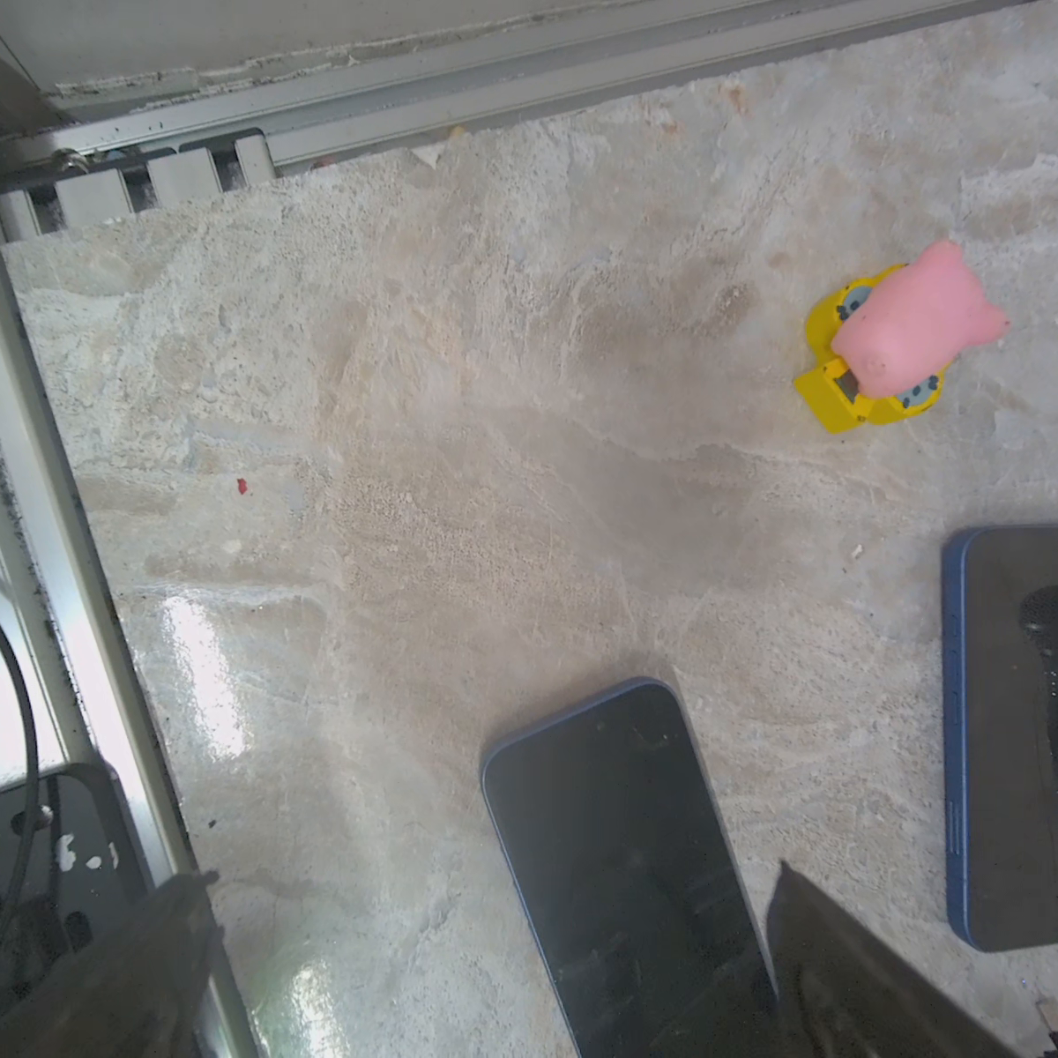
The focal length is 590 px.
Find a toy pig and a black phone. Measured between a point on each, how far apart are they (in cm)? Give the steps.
Toy pig: at (930, 314), depth ~ 17.5 cm
Black phone: at (595, 787), depth ~ 18.6 cm
Difference in the image plane ~ 16.7 cm
Depth difference = 18.6 - 17.5 = 1.1 cm
Distance = sqrt(difference in the image plane**2 + depth difference**2) = sqrt(16.7**2 + 1.1**2) = 16.7 cm
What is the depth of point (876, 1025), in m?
0.067
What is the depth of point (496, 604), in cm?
19.5
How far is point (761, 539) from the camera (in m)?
0.207
